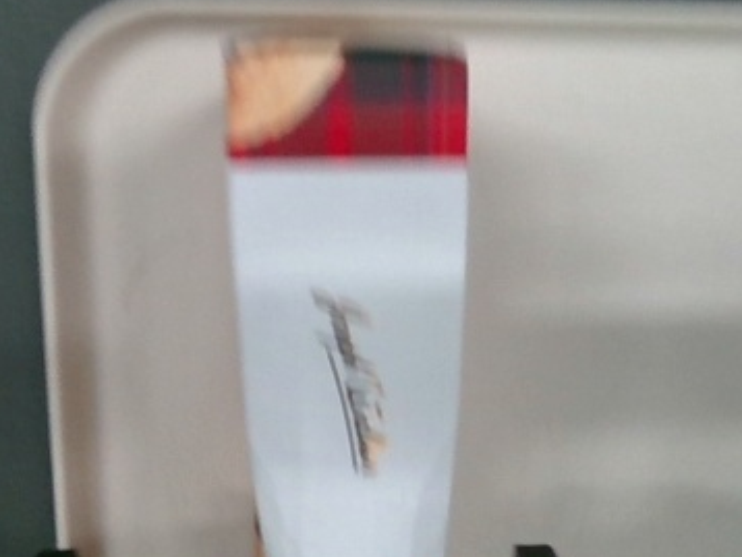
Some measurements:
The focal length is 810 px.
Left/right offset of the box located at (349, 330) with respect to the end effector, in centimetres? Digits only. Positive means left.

-1.2

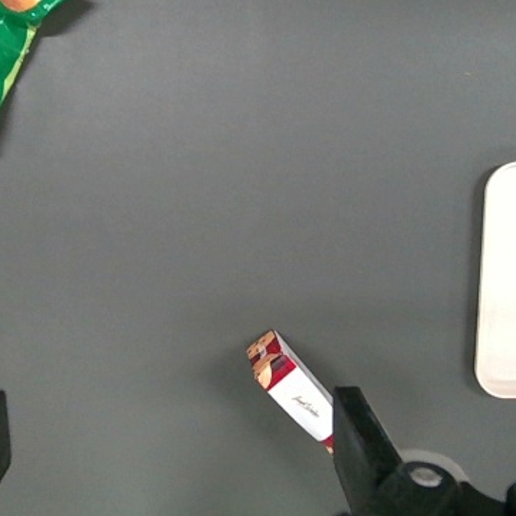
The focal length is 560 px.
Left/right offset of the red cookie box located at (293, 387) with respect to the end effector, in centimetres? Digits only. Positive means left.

-10.2

